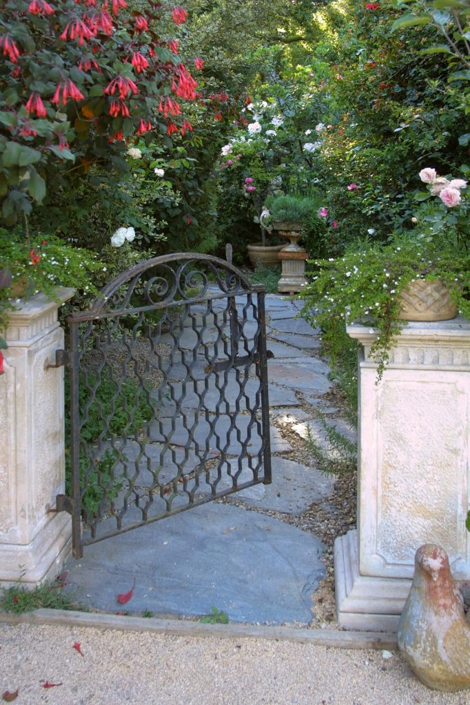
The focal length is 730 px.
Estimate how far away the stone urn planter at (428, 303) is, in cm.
220.9
